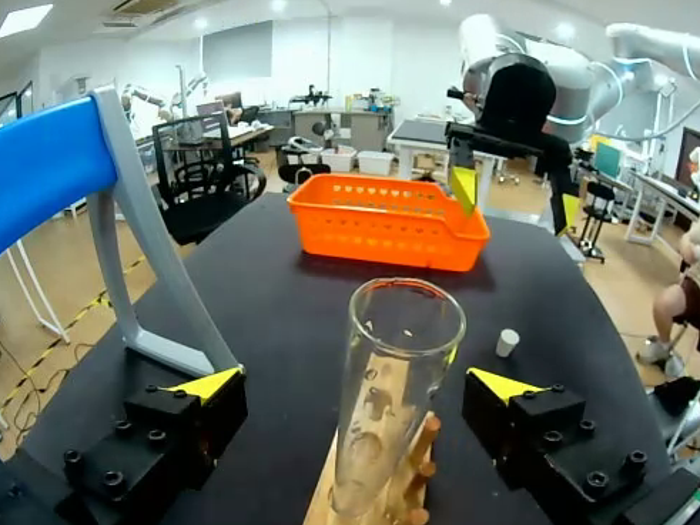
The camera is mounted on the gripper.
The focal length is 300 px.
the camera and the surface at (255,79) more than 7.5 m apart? No
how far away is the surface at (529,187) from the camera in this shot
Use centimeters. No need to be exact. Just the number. 363
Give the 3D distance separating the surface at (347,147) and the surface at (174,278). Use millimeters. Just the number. 3768
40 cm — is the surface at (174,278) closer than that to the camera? Yes
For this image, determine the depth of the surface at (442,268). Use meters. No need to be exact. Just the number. 0.43
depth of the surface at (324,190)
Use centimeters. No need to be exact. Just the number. 54
